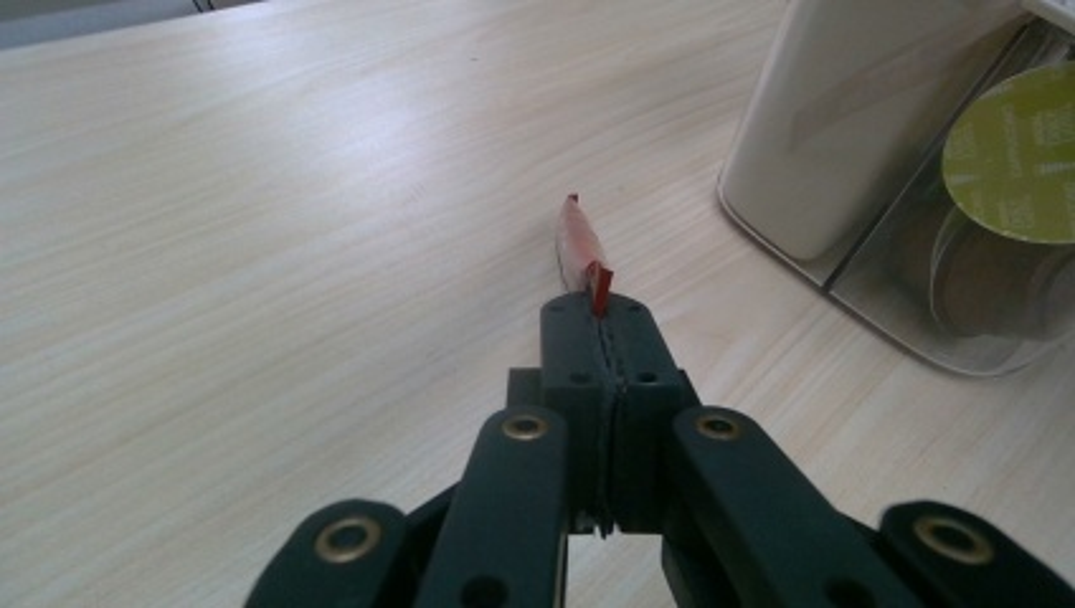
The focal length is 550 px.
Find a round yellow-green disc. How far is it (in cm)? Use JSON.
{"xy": [1010, 145], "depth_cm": 16.1}
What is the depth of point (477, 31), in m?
0.360
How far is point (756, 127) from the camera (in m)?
0.229
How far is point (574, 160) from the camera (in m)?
0.282
